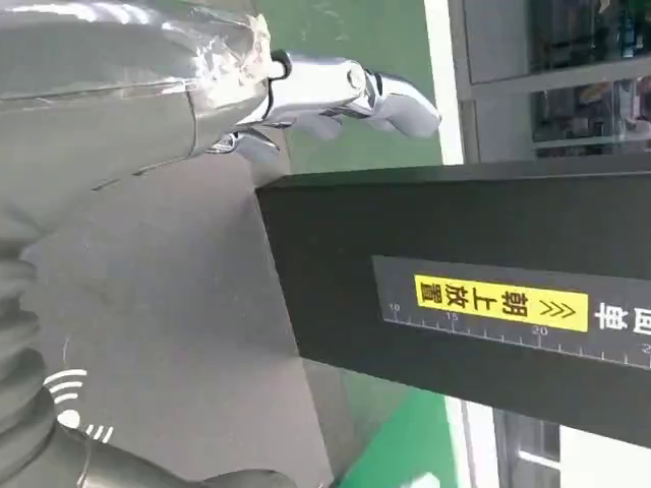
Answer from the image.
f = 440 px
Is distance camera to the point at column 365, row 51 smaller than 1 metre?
yes
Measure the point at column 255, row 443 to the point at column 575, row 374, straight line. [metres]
0.23 metres
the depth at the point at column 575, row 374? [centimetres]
23 centimetres
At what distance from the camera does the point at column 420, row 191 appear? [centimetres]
24 centimetres
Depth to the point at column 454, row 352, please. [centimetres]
27 centimetres
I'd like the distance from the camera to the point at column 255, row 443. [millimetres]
332 millimetres
